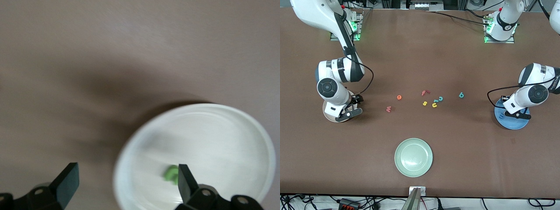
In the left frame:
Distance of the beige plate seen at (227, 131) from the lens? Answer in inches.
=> 8 in.
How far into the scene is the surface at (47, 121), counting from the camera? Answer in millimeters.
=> Roughly 204 mm from the viewpoint.
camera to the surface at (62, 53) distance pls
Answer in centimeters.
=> 18 cm from the camera.
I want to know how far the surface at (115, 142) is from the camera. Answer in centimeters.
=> The depth is 22 cm.
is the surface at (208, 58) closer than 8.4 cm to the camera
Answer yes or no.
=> no
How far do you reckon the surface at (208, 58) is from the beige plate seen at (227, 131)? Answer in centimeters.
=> I get 10 cm.
